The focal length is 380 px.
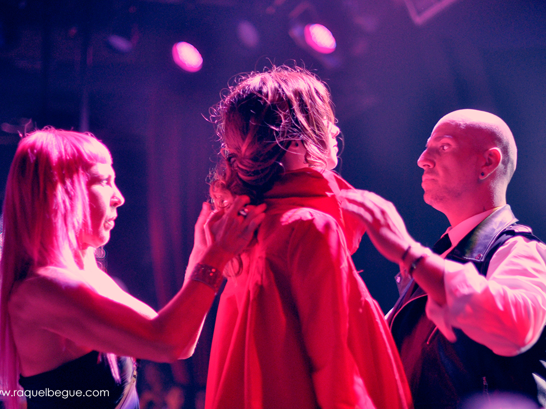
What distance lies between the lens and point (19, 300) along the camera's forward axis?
1113 millimetres

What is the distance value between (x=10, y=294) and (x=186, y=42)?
2898 mm

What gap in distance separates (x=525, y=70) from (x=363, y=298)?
10.3 feet

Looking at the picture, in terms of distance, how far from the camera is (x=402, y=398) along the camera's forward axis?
866mm

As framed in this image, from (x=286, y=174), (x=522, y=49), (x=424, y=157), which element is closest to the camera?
(x=286, y=174)

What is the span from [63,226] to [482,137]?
4.72 feet

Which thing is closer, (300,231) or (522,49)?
(300,231)

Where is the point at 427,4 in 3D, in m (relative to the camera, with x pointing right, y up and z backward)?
(1.13, 1.46, -2.79)

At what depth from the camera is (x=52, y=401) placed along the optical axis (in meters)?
1.12

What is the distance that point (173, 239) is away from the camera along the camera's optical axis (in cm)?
392

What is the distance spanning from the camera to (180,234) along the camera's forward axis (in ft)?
12.8

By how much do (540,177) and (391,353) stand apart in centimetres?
311

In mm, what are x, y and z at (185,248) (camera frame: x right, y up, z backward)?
(-894, -446, -3952)

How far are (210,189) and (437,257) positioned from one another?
0.70 metres

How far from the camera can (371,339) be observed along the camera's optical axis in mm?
887

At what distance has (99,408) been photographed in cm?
116

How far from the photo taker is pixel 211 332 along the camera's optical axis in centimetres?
377

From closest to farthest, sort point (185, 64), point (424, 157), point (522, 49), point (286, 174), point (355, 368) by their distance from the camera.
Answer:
point (355, 368)
point (286, 174)
point (424, 157)
point (522, 49)
point (185, 64)

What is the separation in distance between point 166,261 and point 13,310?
2.80 meters

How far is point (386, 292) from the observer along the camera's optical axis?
373 centimetres

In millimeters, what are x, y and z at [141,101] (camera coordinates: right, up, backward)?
(-1289, 1014, -3817)

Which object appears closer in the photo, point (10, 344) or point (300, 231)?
point (300, 231)
